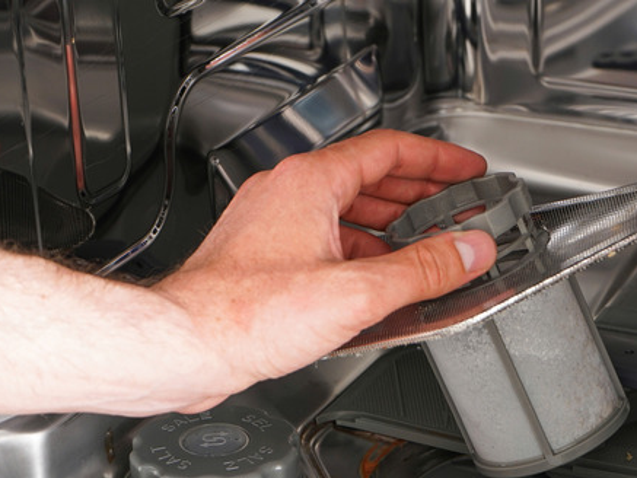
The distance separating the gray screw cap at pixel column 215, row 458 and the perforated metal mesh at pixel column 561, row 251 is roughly 0.178 m.
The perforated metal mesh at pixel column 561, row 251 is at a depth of 0.815 m.
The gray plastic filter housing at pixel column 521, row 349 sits 0.824 m from the camera.
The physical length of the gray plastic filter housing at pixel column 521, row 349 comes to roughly 0.119 m.
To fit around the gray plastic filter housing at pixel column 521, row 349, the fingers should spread 0.066 m.
